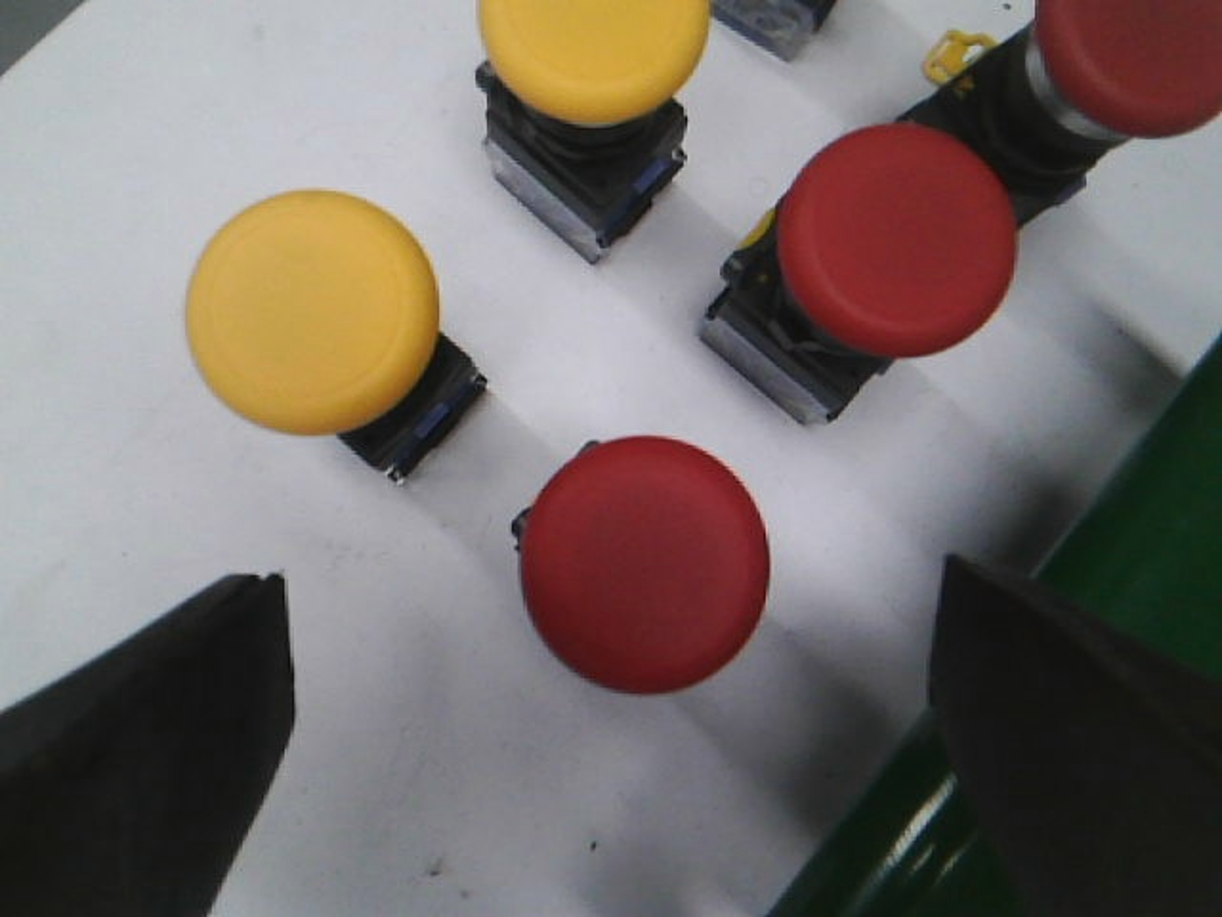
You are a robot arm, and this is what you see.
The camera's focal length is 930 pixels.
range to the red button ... 140 millimetres
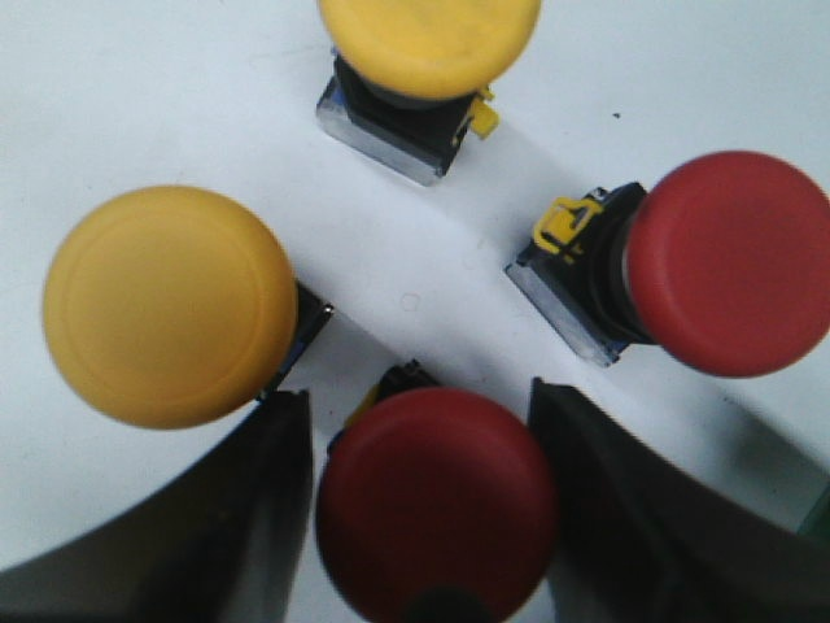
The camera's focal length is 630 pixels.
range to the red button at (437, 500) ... 98 millimetres
